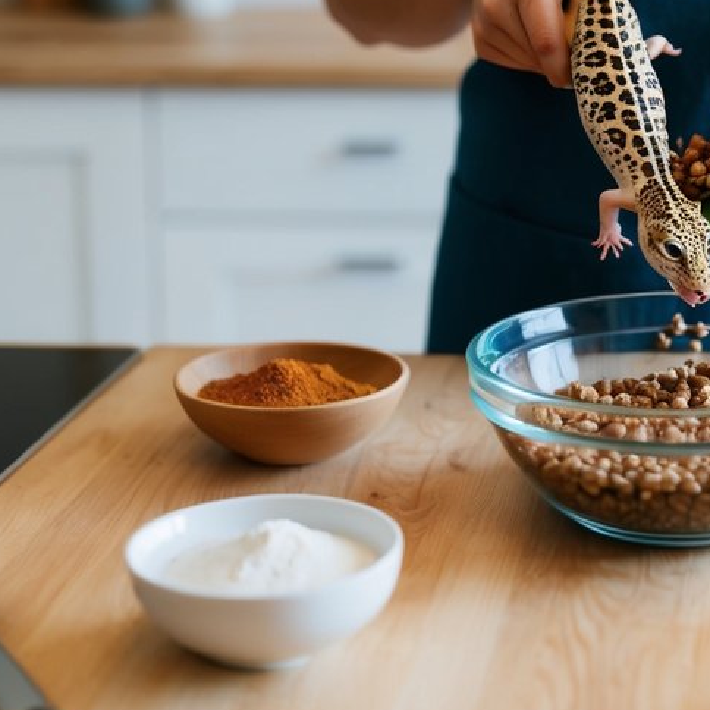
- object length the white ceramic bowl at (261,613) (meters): 0.13
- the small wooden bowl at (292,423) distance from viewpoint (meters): 1.53
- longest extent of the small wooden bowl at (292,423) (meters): 0.13
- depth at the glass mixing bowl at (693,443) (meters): 1.40
